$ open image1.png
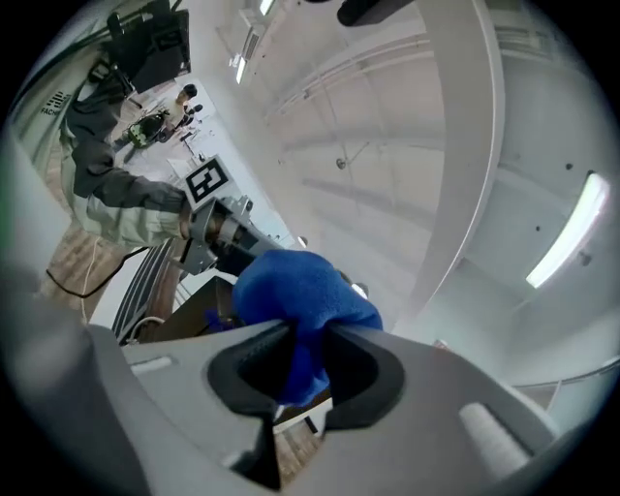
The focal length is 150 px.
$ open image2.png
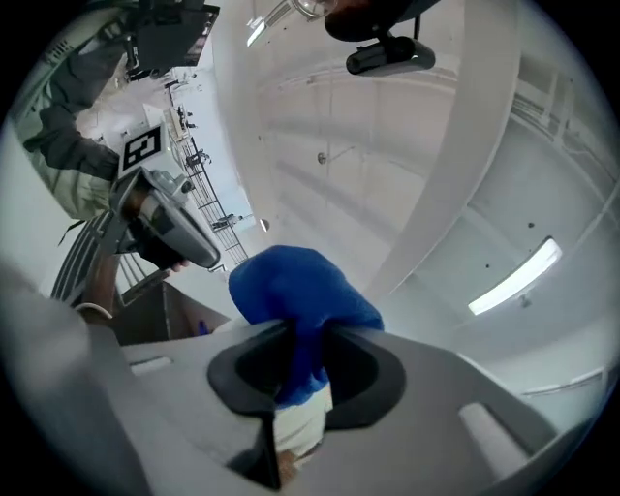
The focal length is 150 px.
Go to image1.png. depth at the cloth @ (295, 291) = 4 inches
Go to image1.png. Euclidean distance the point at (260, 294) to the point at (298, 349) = 2 inches
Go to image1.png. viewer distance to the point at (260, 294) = 4 inches
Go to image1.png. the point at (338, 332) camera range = 3 inches
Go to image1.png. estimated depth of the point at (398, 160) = 68 inches
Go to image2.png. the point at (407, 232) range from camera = 32 inches
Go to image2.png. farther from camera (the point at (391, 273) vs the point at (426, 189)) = the point at (391, 273)
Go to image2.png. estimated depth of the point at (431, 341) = 79 inches
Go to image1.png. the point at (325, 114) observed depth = 82 inches
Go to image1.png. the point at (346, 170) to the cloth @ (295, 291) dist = 116 inches
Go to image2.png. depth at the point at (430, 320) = 87 inches
